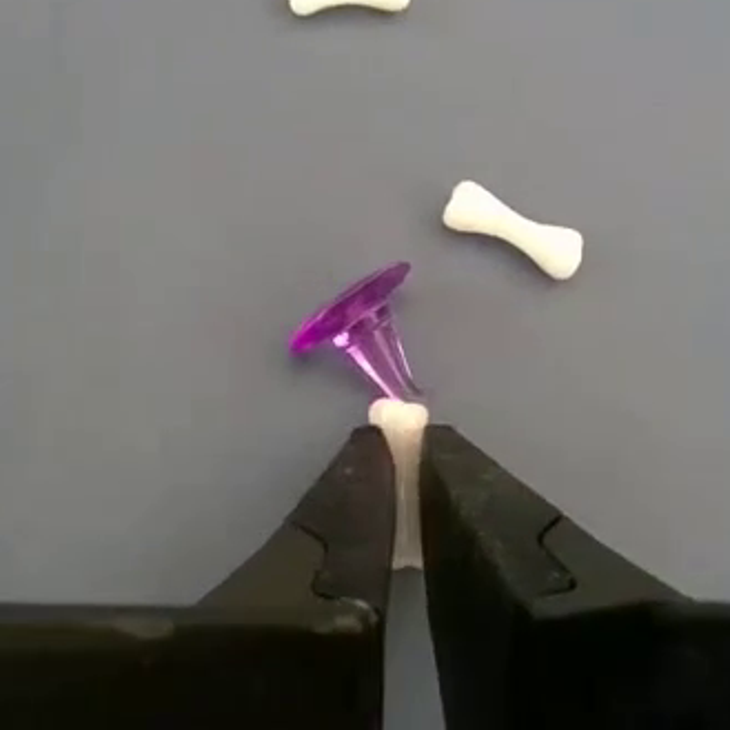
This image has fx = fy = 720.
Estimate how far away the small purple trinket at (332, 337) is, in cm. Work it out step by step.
Real size ~ 1.6 cm
Endpoints: (289, 341), (395, 332)
Size in pixels = sqrt((395 - 289)**2 + (341 - 332)**2) = 106 px
Depth = focal length * real size / size in pixels = 720 * 1.6 / 106 = 10.9 cm
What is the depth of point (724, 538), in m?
0.110
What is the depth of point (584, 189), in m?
0.128
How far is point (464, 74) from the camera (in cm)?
13.4
